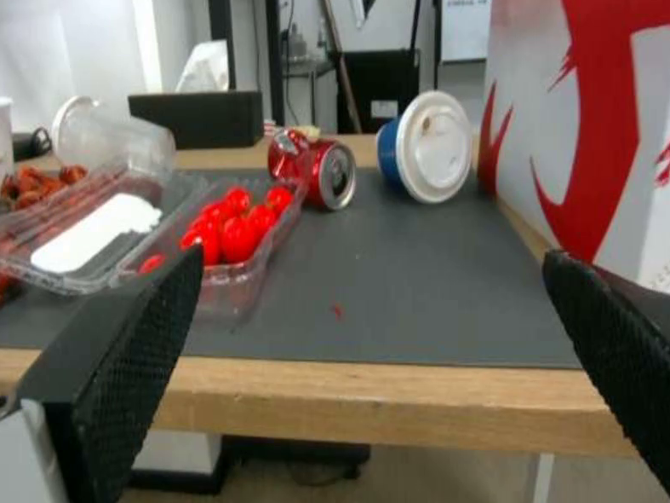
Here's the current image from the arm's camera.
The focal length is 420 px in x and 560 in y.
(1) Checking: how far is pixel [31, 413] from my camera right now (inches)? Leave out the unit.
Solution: 2.6
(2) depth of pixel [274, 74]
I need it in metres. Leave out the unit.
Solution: 1.437
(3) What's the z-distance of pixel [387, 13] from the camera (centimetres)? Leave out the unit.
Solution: 260.6
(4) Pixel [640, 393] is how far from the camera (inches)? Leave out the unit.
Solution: 3.4
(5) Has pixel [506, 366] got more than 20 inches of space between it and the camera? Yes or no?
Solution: No
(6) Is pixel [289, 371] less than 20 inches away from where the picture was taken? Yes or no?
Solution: Yes
